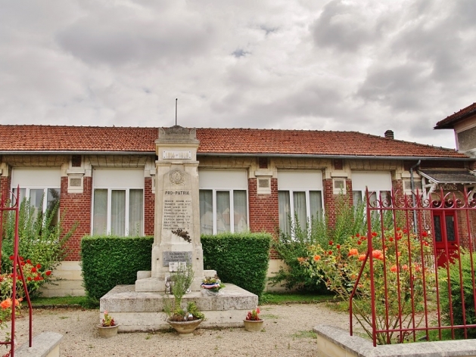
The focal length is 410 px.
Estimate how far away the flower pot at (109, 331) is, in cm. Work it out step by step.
Endpoints: (97, 331), (118, 330)
Real span ~ 34.6 cm
Apparent span = sqrt((118 - 97)**2 + (331 - 330)**2) = 21 px
Depth = focal length * real span / apparent span = 410 * 34.6 / 21 = 675.5 cm
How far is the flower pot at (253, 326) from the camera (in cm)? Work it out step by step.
Endpoints: (244, 325), (263, 325)
Real span ~ 33.3 cm
Apparent span = 263 - 244 = 19 px
Depth = focal length * real span / apparent span = 410 * 33.3 / 19 = 718.6 cm
